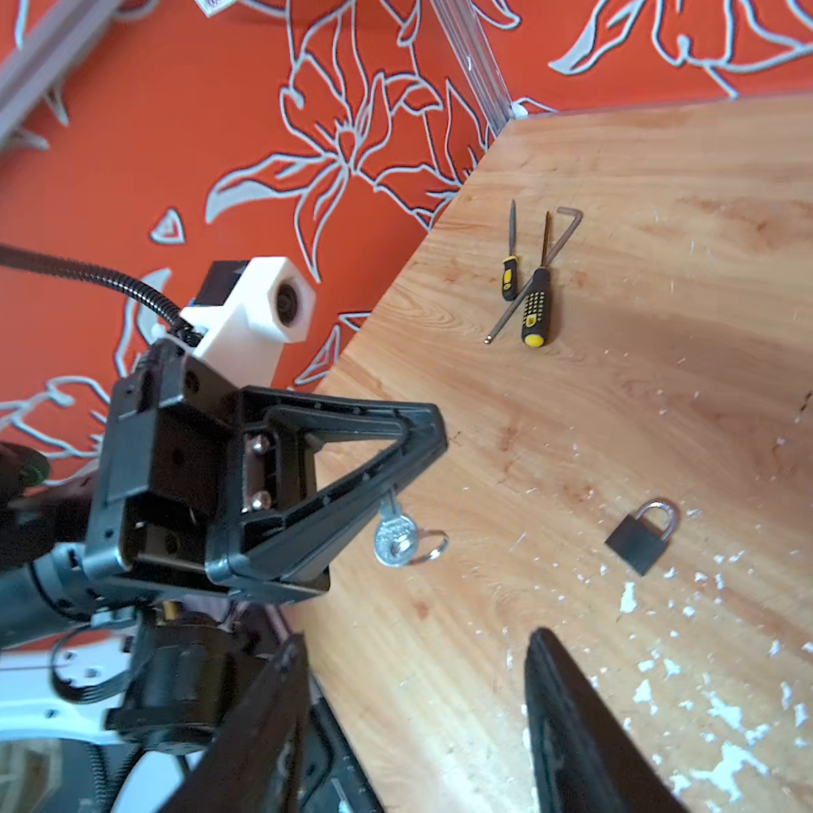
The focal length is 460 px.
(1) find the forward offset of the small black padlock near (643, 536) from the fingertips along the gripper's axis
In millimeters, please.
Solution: 189
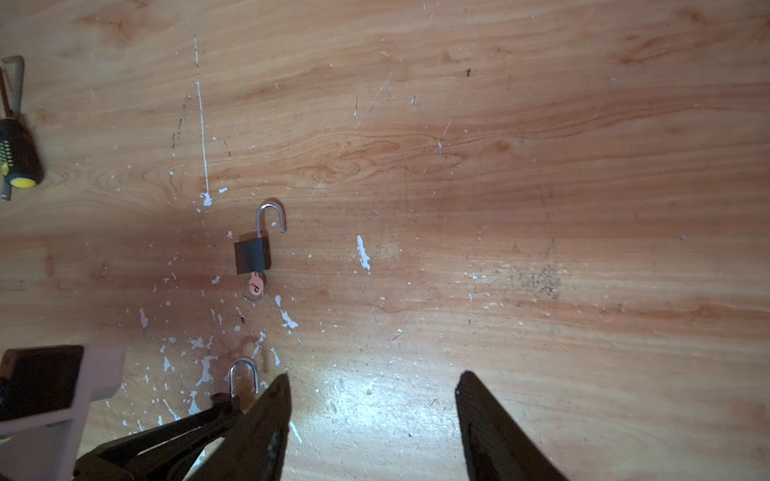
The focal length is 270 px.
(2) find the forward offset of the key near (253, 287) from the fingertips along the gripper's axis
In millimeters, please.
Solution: 146
